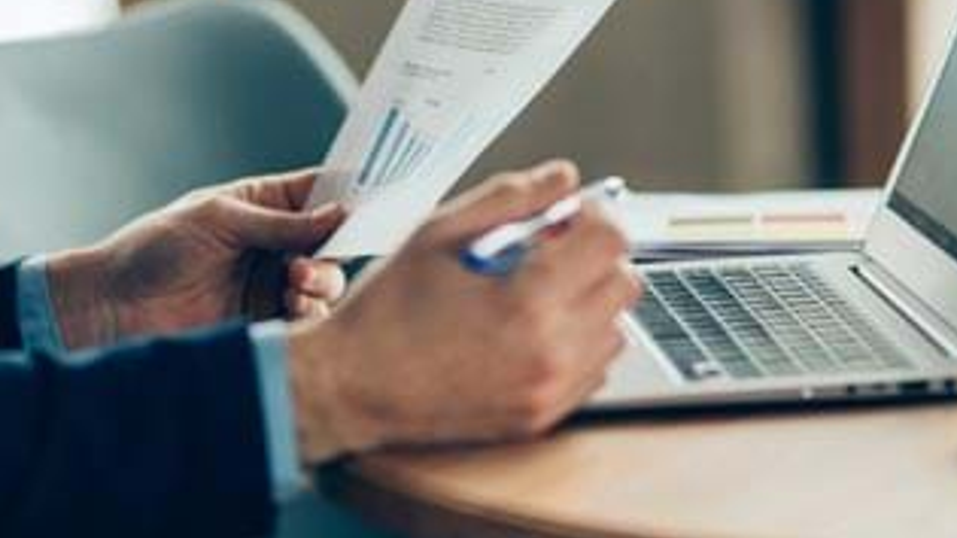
Input: Estimate the camera's range to the laptop keyboard. Use centimeters.
Output: About 200 centimetres
Input: How far away does the blue pen near (530, 232) sit from the point where this was shot? Use centimeters.
Output: About 185 centimetres
Input: Distance of the laptop near (940, 180) from the lens? Use centimeters.
Output: About 204 centimetres
Input: I want to know how far the spot at pixel (180, 104) is from the camera. Use centimeters.
Output: About 259 centimetres
Input: Is the spot at pixel (290, 80) set back farther from the camera than the spot at pixel (764, 399)?
Output: Yes
Input: distance camera the spot at pixel (141, 290)
Use centimeters.
Output: About 215 centimetres
